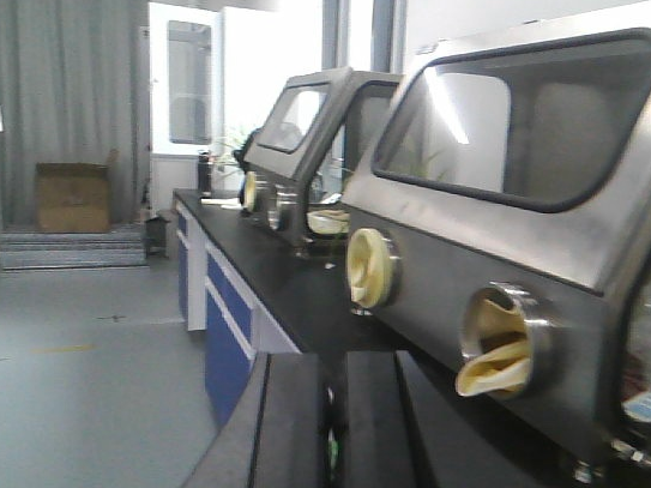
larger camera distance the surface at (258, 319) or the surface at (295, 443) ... the surface at (258, 319)
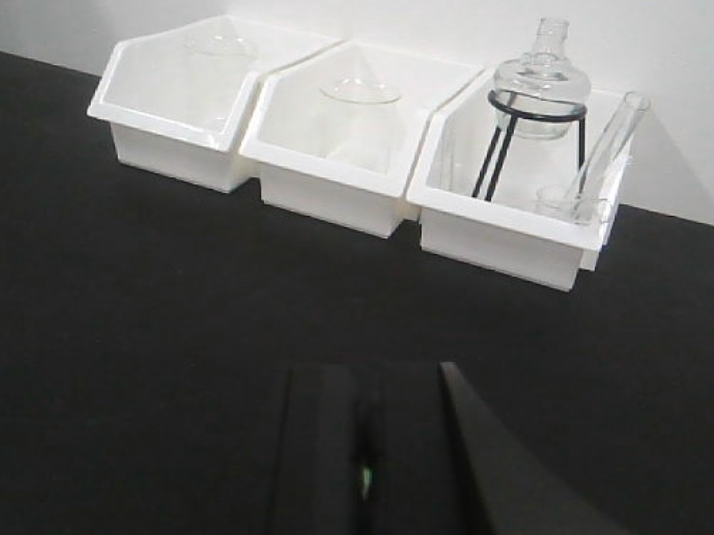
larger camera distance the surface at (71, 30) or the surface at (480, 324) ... the surface at (71, 30)
